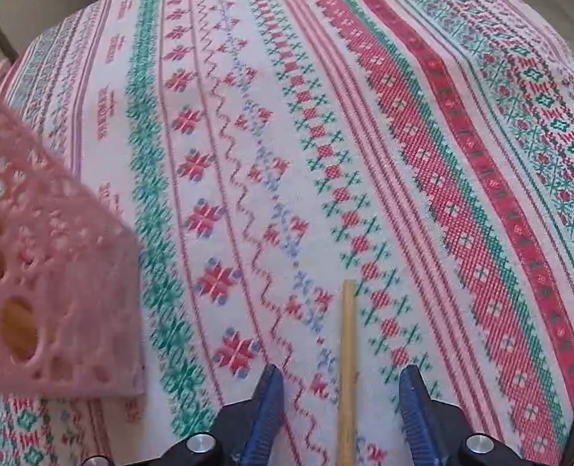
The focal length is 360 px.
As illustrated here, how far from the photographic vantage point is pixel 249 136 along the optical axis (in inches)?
6.38

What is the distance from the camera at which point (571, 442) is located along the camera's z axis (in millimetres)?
91

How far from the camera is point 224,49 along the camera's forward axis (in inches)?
7.34

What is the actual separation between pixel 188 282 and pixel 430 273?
0.10 meters

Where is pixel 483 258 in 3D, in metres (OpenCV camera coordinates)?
(0.078, 0.008, 0.129)

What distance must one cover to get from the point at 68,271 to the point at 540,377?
0.560 ft

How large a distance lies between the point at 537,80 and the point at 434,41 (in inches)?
2.63

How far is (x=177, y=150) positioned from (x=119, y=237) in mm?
52

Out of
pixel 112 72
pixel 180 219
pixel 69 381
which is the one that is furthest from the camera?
pixel 112 72

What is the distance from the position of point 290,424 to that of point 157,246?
90 millimetres

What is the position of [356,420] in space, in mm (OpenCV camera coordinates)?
(23, 64, 110)

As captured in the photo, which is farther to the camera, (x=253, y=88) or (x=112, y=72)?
(x=112, y=72)

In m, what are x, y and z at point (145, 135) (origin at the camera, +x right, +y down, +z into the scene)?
(-0.073, -0.051, 0.171)

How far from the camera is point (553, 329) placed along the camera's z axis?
0.11 metres

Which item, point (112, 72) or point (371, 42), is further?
point (112, 72)

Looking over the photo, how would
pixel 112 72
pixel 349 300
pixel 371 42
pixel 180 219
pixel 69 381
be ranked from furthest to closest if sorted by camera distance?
1. pixel 112 72
2. pixel 371 42
3. pixel 180 219
4. pixel 349 300
5. pixel 69 381

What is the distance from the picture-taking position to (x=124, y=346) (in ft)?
0.40

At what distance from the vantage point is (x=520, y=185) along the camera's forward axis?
0.14 meters

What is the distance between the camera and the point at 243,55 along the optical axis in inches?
7.16

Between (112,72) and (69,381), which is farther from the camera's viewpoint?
(112,72)

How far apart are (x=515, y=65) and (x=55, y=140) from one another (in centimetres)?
27.3

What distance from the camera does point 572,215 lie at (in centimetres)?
13.2

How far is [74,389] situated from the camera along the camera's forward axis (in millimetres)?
84
